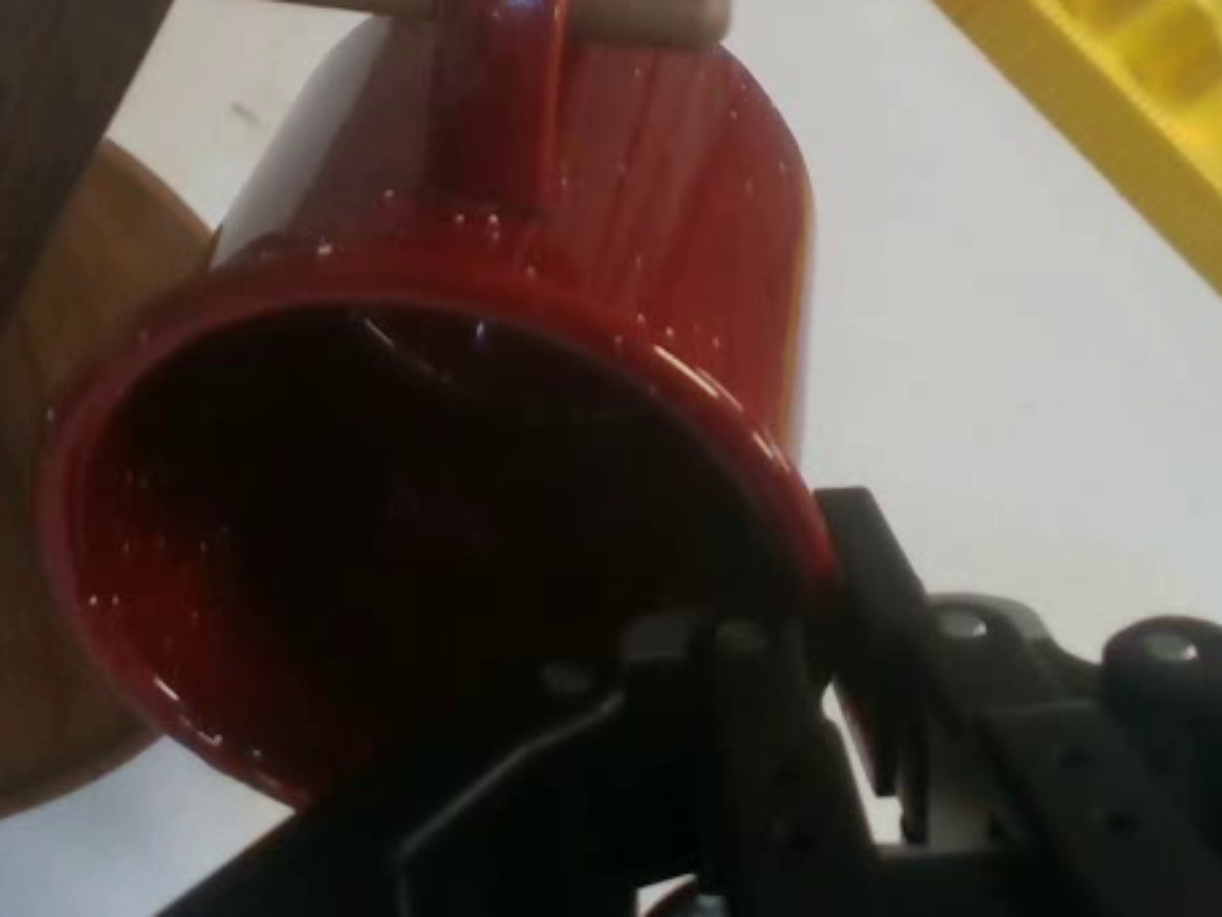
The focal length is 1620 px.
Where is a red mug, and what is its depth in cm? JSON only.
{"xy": [462, 416], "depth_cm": 23.5}
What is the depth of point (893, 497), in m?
0.416
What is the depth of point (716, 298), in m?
0.161
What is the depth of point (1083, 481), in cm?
46.2
